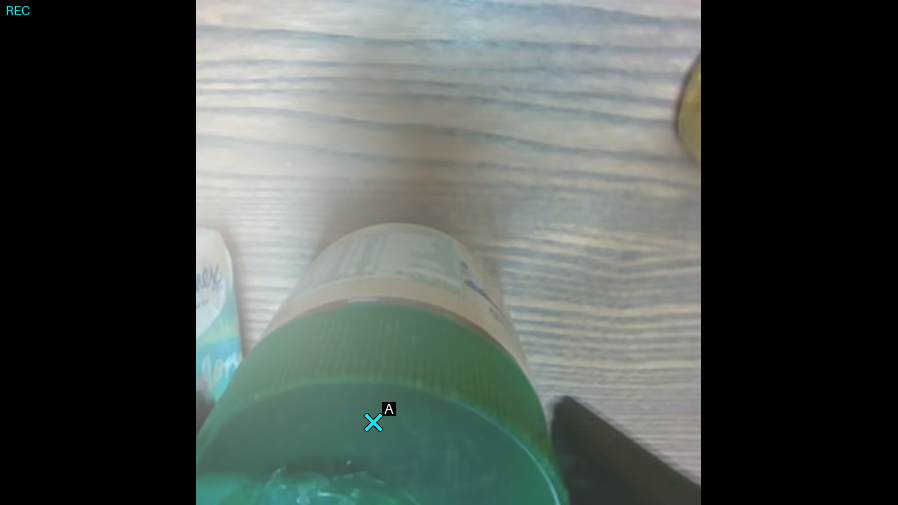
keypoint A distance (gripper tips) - 0.031 m
